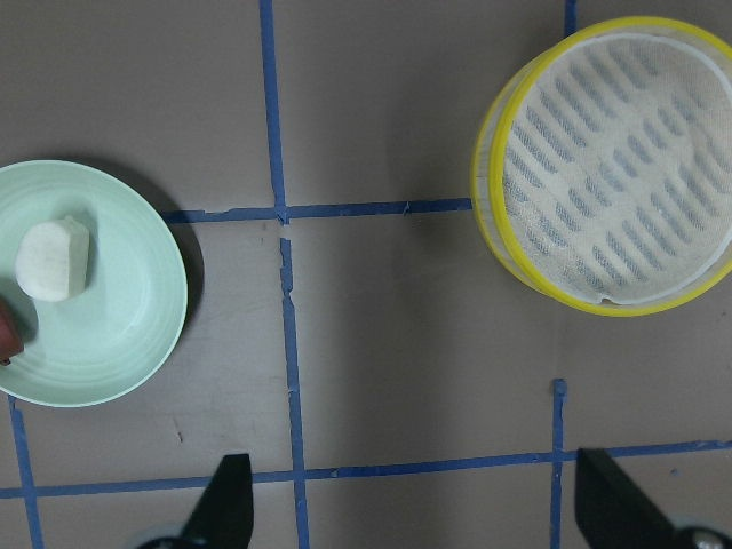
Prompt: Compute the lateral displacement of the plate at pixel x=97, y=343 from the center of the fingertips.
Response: left: 247mm

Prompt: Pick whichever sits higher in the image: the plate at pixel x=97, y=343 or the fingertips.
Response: the plate at pixel x=97, y=343

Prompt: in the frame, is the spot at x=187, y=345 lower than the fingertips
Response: no

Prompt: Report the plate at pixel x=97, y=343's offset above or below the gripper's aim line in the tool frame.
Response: down: 33mm

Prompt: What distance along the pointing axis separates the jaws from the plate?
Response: 289mm

